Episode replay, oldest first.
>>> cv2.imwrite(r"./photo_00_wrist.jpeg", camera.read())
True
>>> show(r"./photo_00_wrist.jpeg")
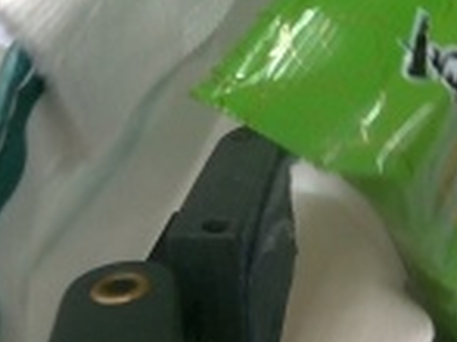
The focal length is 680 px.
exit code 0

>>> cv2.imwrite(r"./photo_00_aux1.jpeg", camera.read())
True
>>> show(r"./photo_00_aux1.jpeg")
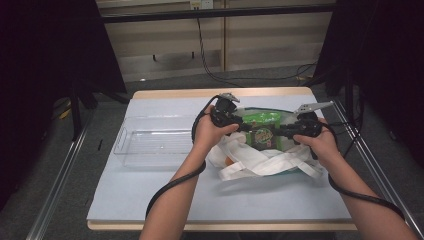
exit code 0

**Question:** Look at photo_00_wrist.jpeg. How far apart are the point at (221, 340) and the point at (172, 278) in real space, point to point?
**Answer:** 0.010 m

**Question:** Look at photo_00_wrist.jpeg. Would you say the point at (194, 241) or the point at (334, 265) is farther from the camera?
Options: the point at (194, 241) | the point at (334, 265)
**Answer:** the point at (334, 265)

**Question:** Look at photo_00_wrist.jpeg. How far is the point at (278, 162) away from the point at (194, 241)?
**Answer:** 0.020 m

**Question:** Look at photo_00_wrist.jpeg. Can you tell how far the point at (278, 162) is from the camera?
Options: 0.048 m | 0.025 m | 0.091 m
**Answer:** 0.091 m

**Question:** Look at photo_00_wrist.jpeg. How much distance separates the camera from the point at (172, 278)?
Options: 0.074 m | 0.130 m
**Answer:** 0.074 m

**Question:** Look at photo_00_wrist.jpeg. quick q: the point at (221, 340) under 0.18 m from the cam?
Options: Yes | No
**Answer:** Yes

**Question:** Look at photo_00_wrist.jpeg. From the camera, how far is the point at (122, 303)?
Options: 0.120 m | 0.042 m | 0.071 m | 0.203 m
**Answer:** 0.071 m

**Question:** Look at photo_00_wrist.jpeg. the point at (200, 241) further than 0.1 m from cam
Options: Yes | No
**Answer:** No

